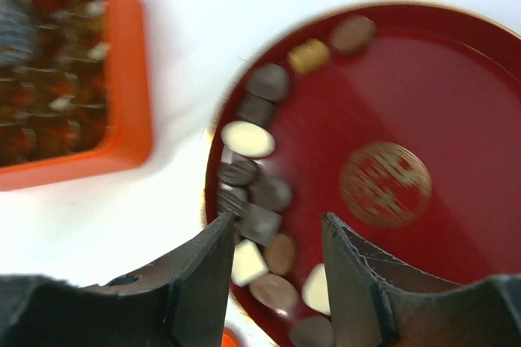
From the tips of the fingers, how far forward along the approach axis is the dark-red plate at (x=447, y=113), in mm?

133

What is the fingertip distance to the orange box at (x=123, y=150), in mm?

177

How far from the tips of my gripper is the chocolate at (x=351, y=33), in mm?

199

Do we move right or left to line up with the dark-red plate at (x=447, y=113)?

right

